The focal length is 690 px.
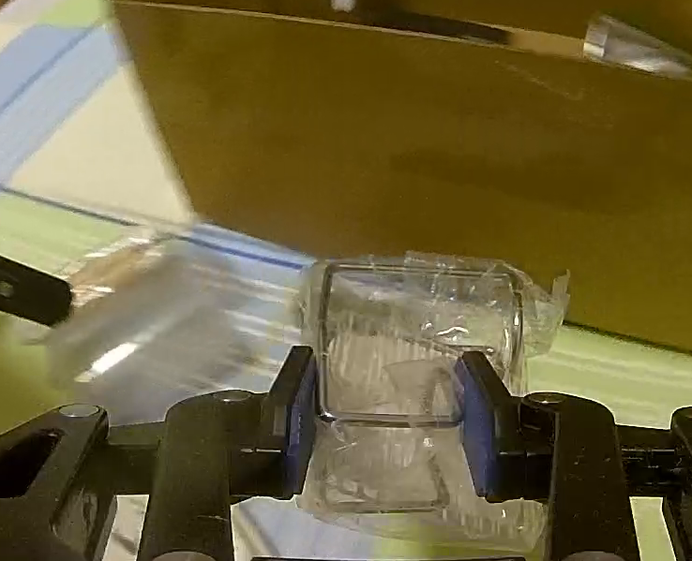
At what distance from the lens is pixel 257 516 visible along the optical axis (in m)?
0.241

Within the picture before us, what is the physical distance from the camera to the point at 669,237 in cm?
21.2

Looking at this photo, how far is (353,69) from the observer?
0.219 metres

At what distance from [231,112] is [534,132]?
0.397 feet

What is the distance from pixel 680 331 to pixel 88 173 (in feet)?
1.061

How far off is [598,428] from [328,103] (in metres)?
0.176

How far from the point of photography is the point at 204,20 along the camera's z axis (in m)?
0.233

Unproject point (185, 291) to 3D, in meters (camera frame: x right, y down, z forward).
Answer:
(-0.067, 0.005, 0.290)

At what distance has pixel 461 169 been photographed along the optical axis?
23.3cm

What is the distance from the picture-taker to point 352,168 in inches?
10.19

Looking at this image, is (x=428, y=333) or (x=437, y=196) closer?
(x=428, y=333)

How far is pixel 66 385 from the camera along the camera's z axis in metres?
0.280

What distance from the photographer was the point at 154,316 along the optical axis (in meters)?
0.287

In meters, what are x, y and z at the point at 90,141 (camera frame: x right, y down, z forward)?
(-0.159, -0.082, 0.408)

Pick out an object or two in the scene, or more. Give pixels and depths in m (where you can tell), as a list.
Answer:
- clear plastic packet (418,395)
- open cardboard box (578,189): 0.215 m

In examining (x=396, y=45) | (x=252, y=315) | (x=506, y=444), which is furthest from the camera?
(x=252, y=315)

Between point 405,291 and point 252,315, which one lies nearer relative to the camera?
point 405,291

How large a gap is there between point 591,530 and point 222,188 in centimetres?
26.8
